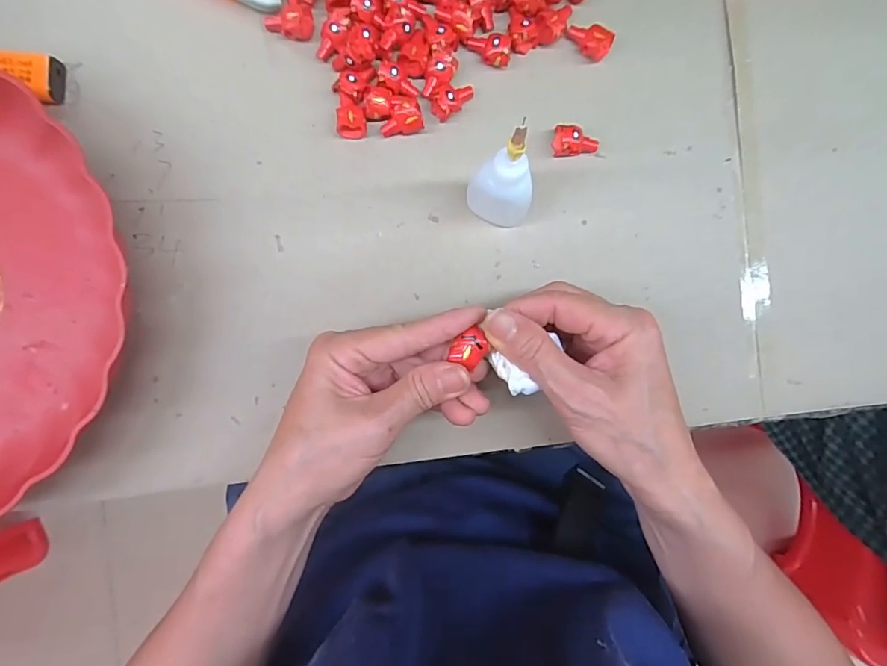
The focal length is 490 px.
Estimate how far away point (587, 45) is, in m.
0.286
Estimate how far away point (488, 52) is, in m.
0.282
